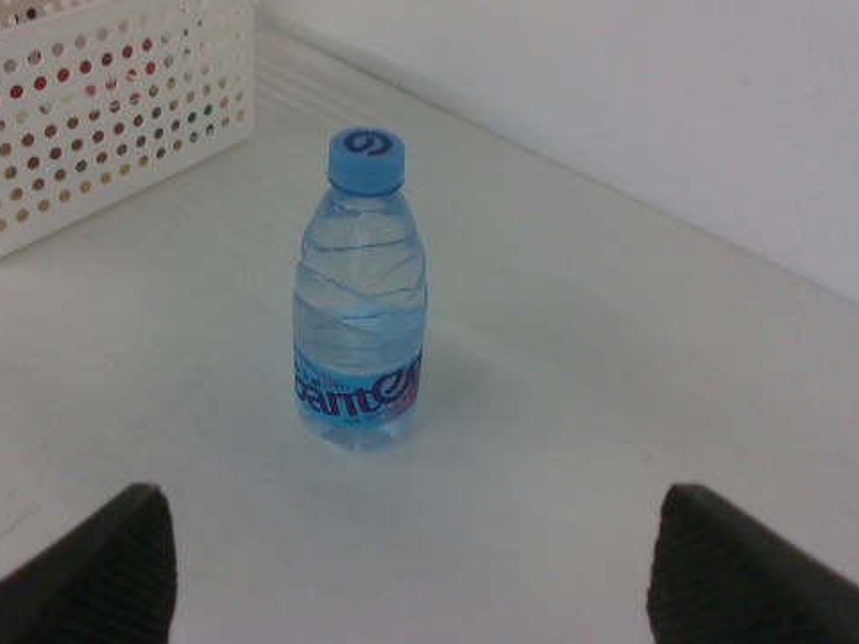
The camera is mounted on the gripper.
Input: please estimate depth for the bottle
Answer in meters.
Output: 0.339 m
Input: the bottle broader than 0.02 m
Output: yep
